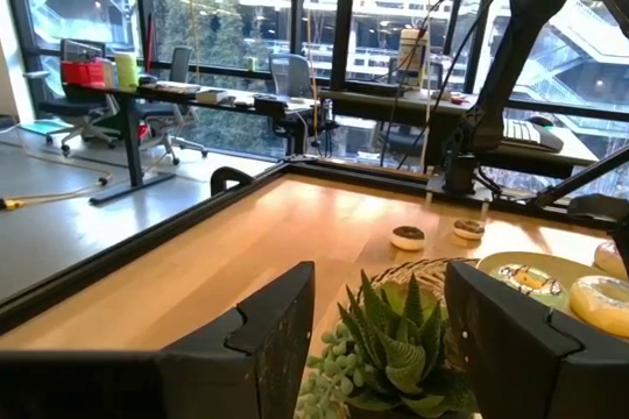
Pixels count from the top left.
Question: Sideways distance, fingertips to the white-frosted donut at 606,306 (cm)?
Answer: Right by 25.1 cm.

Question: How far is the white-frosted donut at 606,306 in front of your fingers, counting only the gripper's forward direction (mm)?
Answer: 231 mm.

